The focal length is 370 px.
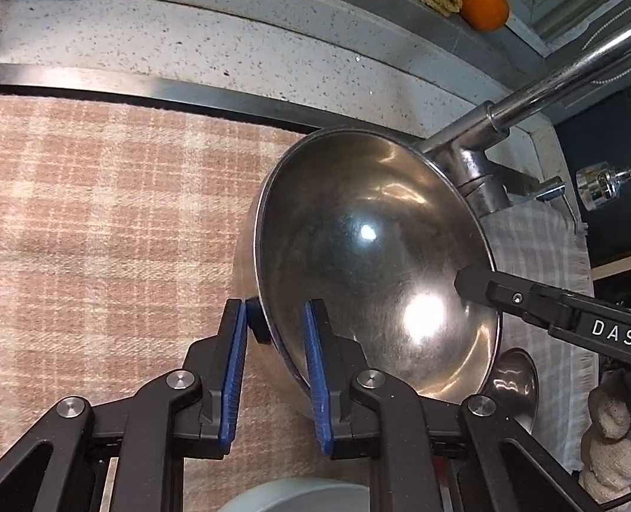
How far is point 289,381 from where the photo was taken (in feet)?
0.392

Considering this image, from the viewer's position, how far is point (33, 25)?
17.8cm

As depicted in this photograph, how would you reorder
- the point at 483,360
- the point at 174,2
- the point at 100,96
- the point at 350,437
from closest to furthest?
the point at 350,437 < the point at 483,360 < the point at 100,96 < the point at 174,2

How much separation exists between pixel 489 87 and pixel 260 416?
0.476 m

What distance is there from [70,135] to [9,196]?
5.0 cm

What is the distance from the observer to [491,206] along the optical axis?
28.0 cm

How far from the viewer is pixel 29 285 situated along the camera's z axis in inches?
5.41

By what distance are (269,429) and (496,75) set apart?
48.6 cm

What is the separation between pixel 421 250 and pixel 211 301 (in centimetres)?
11.7

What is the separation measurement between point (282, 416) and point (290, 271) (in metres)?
0.087

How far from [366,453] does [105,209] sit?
0.166 m

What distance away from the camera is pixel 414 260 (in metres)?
0.196

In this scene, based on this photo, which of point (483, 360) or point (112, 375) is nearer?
point (112, 375)

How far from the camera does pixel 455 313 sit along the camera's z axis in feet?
0.626

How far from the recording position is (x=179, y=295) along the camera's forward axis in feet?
0.580

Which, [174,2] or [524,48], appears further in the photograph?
[524,48]

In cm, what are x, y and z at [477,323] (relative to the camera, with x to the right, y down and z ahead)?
(9.0, 3.9, 18.5)

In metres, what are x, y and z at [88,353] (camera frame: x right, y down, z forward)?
(-0.107, 0.051, 0.147)

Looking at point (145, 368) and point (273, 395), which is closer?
point (145, 368)

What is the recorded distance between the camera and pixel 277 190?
154 mm

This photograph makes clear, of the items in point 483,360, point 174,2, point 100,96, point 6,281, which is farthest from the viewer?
point 174,2

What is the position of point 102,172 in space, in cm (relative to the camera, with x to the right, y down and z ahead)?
(-11.5, -4.3, 16.8)

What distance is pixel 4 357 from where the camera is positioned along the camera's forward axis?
0.123 metres
